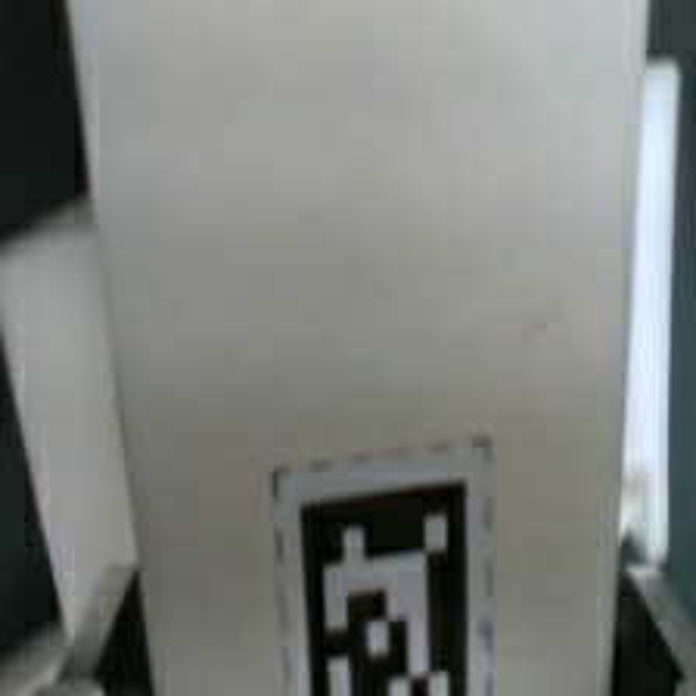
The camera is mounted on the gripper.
1. is point [7, 532] closer than 500 mm to the camera
Yes or no?
yes
2. is point [45, 591] closer than 120 mm to the camera
Yes or no?
no
3. is point [7, 473] closer than 300 mm to the camera
Yes or no?
yes
4. is point [13, 57] closer than 80 mm to the camera
Yes or no?
no
